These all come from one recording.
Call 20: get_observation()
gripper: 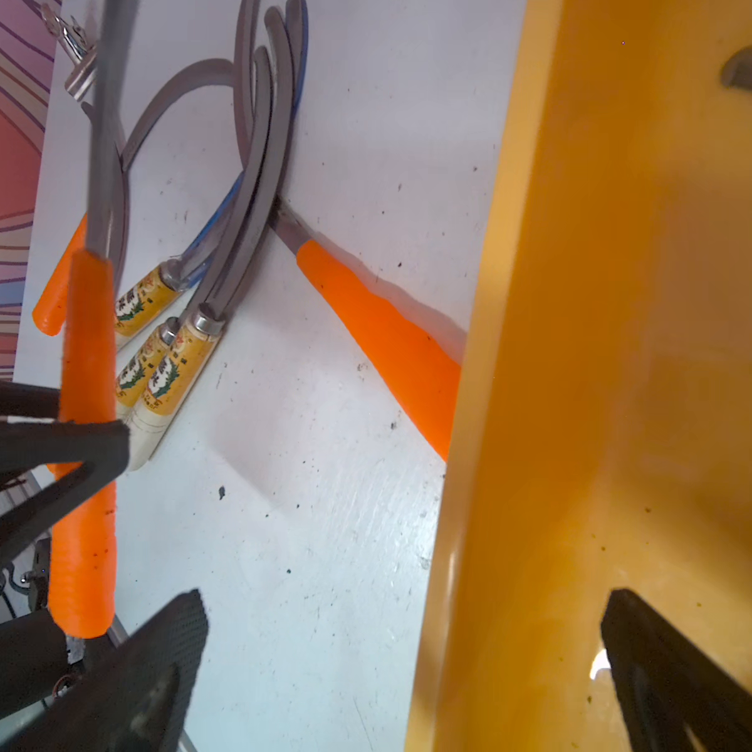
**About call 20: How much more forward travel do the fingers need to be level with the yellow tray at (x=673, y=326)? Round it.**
The yellow tray at (x=673, y=326) is 0.06 meters ahead.

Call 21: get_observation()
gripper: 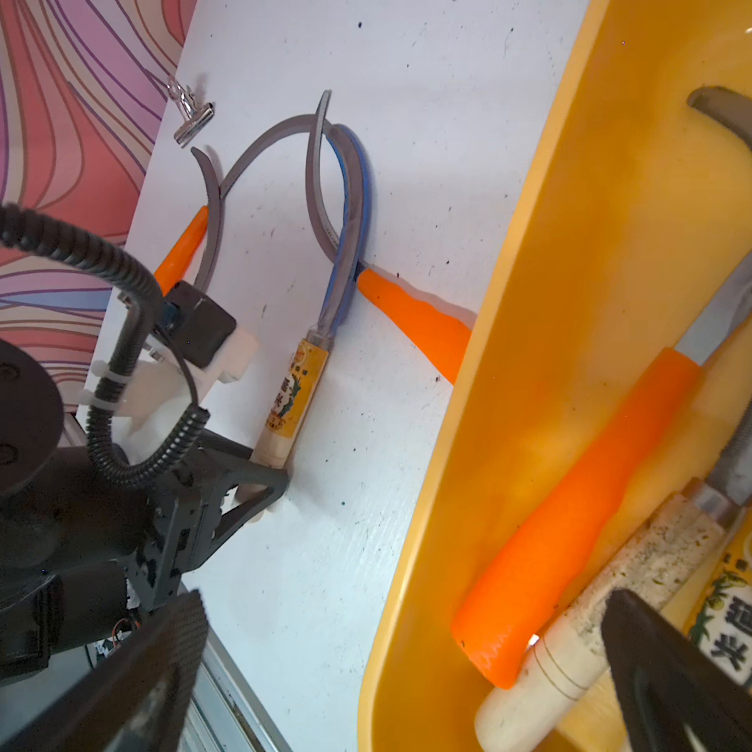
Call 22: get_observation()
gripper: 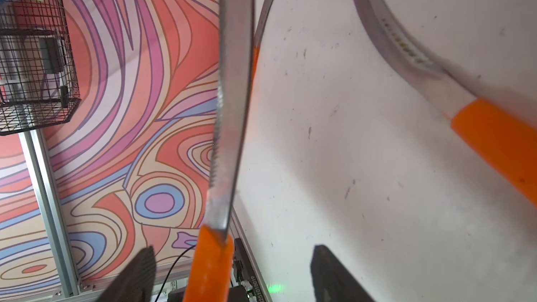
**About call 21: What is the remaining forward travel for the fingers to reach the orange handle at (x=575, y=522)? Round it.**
Around 0.07 meters to go.

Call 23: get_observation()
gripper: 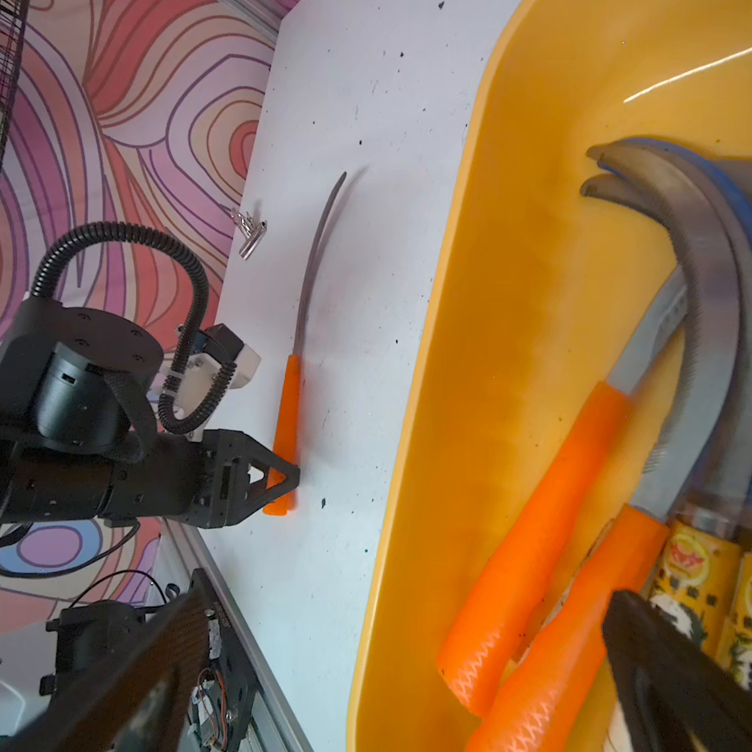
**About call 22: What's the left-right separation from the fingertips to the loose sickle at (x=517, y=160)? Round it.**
Maybe 0.10 meters right.

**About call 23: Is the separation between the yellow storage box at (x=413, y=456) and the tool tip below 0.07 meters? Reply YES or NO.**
NO

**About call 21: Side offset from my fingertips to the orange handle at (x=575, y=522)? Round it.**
I'd say 0.07 meters right.

